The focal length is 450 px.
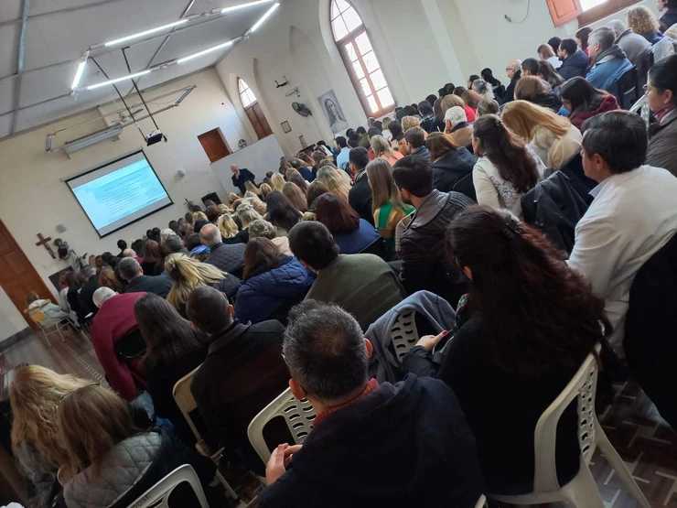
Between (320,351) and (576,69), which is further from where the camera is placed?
(576,69)

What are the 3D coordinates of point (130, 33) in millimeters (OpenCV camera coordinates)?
(-3157, -3344, 6766)

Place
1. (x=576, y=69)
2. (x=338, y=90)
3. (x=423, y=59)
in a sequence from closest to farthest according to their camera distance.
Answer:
1. (x=576, y=69)
2. (x=423, y=59)
3. (x=338, y=90)

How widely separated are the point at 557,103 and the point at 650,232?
7.86 feet

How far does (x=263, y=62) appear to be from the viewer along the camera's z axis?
1138 centimetres

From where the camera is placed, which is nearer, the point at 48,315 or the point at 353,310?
the point at 353,310

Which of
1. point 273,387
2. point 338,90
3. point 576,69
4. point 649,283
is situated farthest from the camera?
point 338,90

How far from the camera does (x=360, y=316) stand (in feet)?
6.45

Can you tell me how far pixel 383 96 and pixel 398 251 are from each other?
24.7 feet

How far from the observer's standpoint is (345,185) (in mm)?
3998

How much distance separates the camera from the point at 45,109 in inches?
357

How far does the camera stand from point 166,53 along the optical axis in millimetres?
8953

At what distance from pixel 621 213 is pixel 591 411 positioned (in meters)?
0.60

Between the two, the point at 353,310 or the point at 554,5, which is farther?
the point at 554,5

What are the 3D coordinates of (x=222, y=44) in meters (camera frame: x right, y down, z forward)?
(-2.59, -4.69, 9.98)

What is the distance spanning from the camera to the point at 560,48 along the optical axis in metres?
5.07

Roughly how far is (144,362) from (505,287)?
189 centimetres

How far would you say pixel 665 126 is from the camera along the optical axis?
194 cm

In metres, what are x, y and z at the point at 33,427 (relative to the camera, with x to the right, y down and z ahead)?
(-1.21, 0.69, 1.77)

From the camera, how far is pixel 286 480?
878mm

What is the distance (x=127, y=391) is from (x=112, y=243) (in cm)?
997

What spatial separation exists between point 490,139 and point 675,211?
3.75 ft

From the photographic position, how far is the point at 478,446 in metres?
1.21
